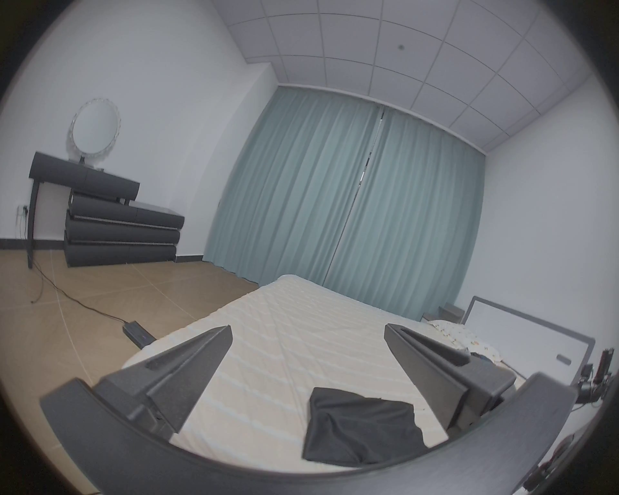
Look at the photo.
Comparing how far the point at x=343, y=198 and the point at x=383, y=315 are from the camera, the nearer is the point at x=383, y=315.
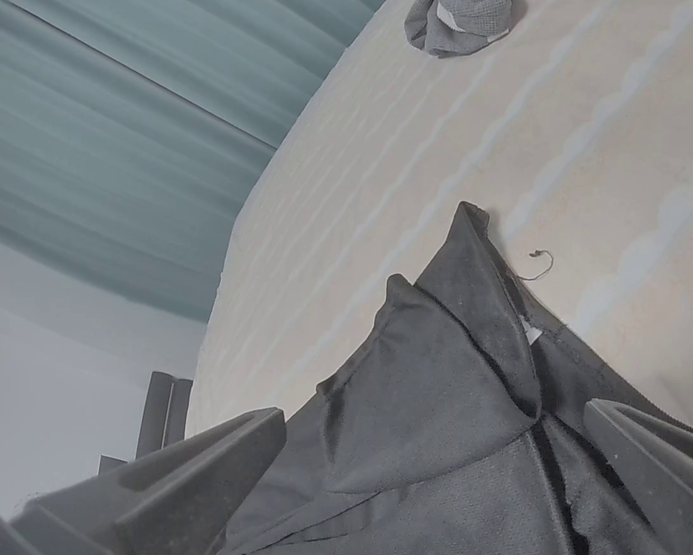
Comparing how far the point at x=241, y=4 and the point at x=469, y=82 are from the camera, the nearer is the point at x=469, y=82.
